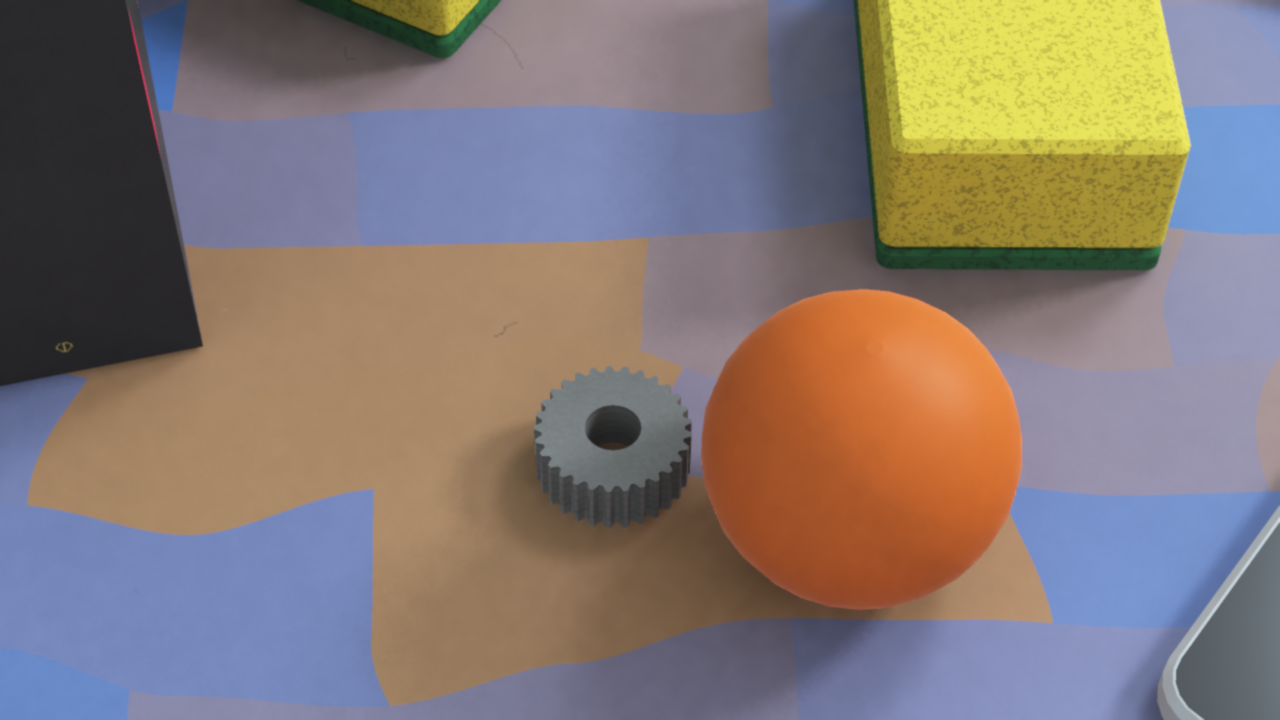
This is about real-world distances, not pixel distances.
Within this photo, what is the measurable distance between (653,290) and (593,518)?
0.196 feet

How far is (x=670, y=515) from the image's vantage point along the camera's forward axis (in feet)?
1.402

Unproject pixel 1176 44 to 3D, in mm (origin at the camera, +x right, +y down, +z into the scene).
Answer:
(121, -71, 510)

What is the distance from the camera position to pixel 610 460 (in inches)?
16.56

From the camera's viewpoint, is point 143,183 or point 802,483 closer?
point 802,483

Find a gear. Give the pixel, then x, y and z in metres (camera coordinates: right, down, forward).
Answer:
(613, 473), at (-0.005, 0.021, 0.419)

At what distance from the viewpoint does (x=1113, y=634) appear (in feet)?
1.350

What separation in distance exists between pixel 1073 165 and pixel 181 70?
0.198 meters

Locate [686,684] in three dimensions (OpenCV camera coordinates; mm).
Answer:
(8, 58, 404)

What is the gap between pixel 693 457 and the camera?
43.6 centimetres

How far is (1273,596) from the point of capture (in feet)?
1.336

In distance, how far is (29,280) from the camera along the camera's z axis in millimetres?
424

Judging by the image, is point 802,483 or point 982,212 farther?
point 982,212

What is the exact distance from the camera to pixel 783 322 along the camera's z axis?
0.392 m

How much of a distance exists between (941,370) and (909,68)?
93 mm

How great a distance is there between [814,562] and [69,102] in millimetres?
152

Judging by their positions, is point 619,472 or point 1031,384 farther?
point 1031,384

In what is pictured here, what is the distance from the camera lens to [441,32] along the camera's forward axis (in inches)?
19.58
